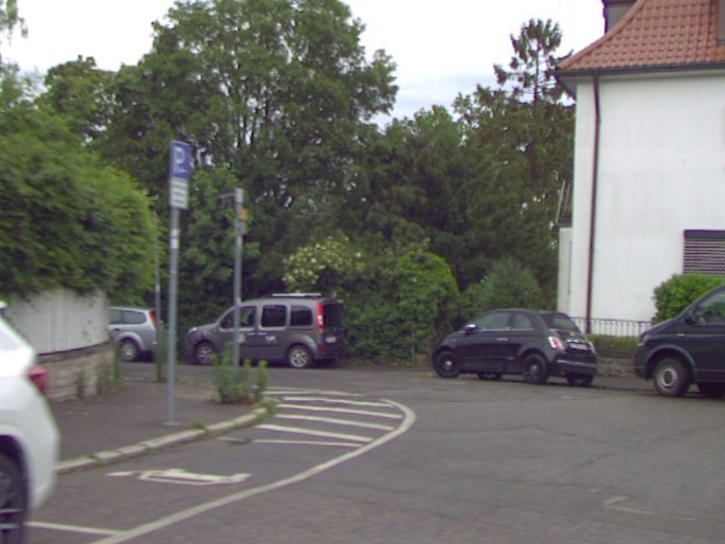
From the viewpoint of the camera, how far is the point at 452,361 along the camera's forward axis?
22.6 m

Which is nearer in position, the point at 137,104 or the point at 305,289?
the point at 305,289

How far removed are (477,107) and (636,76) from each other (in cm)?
4537

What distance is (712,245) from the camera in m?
28.1

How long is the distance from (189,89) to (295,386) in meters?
15.8

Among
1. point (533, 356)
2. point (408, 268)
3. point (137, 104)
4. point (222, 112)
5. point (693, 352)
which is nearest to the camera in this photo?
point (693, 352)

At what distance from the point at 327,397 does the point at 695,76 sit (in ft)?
46.0

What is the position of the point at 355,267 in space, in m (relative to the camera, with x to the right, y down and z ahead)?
(-0.26, -0.11, 28.47)

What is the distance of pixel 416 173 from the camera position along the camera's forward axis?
33.5 m

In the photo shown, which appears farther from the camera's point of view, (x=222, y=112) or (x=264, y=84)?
(x=264, y=84)

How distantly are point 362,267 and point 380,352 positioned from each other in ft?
7.35

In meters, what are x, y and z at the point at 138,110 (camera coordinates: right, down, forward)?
(-6.90, -4.76, 31.66)

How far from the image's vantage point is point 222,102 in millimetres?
29769

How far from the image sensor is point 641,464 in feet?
32.7

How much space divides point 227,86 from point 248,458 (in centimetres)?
2361

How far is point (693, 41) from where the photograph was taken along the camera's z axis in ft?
83.8

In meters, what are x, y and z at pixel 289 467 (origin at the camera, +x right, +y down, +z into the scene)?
(-0.69, 1.74, 9.66)

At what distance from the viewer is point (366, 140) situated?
105ft

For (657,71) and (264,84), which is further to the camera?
(264,84)

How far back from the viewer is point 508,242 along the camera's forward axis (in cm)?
3322

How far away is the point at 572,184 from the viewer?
105ft

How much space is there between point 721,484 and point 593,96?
60.7ft

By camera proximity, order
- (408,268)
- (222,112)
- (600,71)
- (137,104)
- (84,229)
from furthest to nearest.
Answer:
(137,104) > (222,112) > (408,268) > (600,71) > (84,229)
